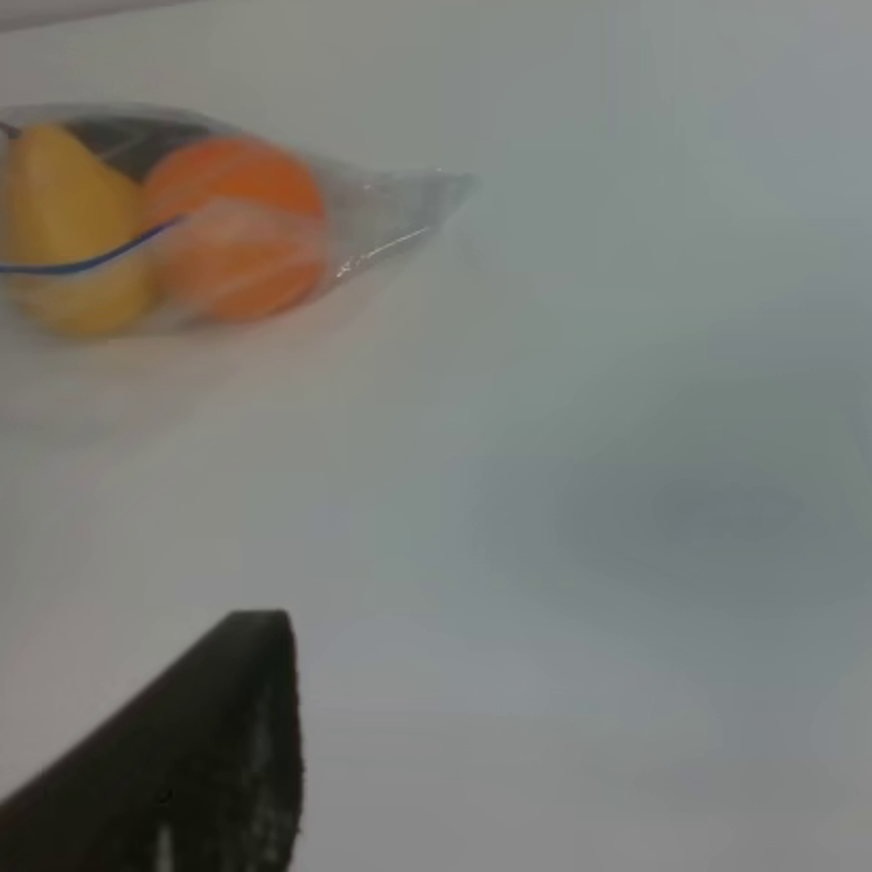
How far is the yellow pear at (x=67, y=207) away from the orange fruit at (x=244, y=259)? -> The Euclidean distance from the yellow pear at (x=67, y=207) to the orange fruit at (x=244, y=259) measures 72 mm.
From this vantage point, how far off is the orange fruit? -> The orange fruit appears at a camera distance of 512 mm.
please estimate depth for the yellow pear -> Measured from the camera, the yellow pear is 509 mm away.
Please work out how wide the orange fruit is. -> For the orange fruit, the width is 64 mm.
